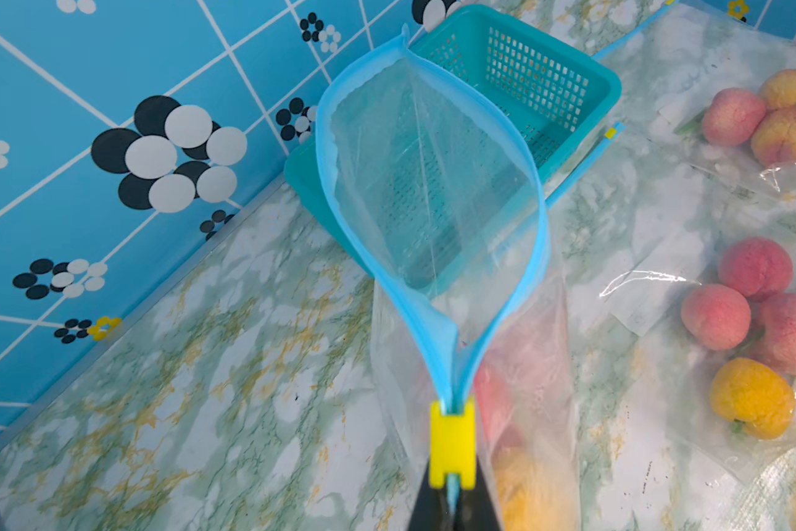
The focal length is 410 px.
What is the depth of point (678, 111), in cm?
57.5
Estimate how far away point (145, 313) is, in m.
0.576
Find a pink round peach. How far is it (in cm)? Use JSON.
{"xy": [736, 111], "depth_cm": 49.5}
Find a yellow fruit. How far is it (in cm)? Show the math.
Location: (753, 396)
Endpoints: (739, 421), (771, 369)
Apparent size = sqrt((771 - 739)^2 + (421 - 369)^2) = 61 px
Physical size: about 5.2 cm
Depth = focal length * physical size / apparent size = 410 * 5.2 / 61 = 35.0 cm
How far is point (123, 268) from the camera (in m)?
0.561
